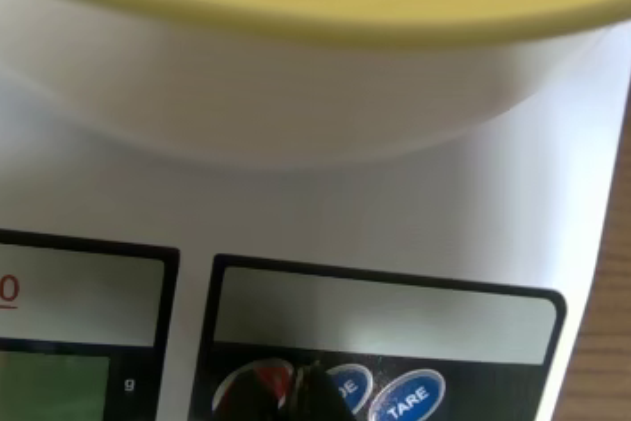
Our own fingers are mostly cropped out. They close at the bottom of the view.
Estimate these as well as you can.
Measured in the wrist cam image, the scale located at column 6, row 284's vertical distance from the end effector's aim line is 2.4 cm up.
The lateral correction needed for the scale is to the left.
